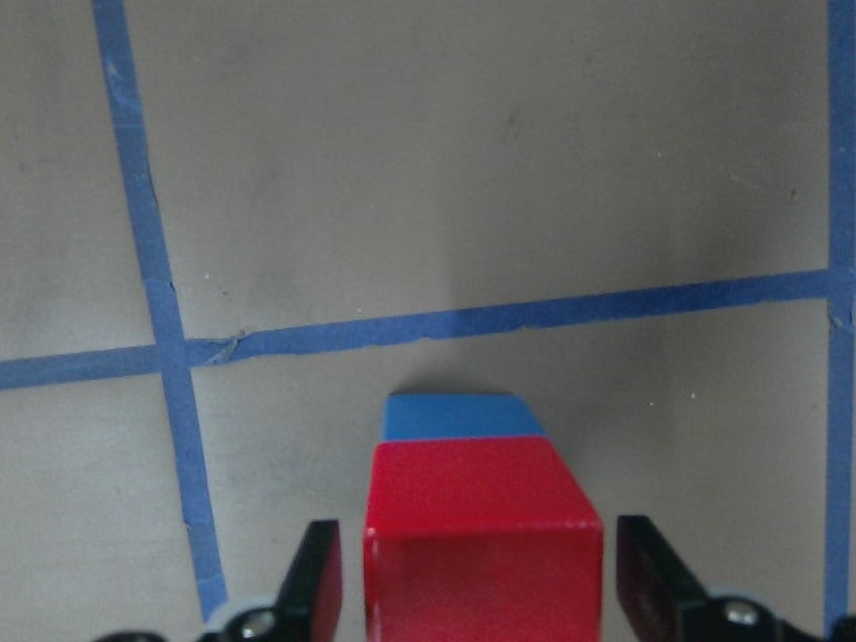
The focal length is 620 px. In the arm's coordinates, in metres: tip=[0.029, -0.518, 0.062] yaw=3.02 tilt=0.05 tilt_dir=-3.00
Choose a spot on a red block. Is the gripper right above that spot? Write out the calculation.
Red block: pixel (483, 538)
Spot straight below the gripper: (476, 544)
Offset right in the picture ≈ -0.002 m
Offset up in the picture ≈ 0.018 m
Picture right, in the arm's axes = (cos(yaw), sin(yaw)) = (cos(3.02), sin(3.02)) = (-0.993, 0.121)
Picture up, in the arm's axes = (-sin(yaw), cos(yaw)) = (-0.121, -0.993)
Move = offset right · picture right + offset up · picture up = -0.002 · (-0.993, 0.121) + 0.018 · (-0.121, -0.993) = (0.000, -0.018) m
Target = tip + move = (0.029, -0.518) + (0.000, -0.018) = (0.029, -0.536) m
Length of the move = √(0.000² + (-0.018)²) = 0.018 m
Lined up (within 0.02 m)? 0.018 < 0.02, so yes
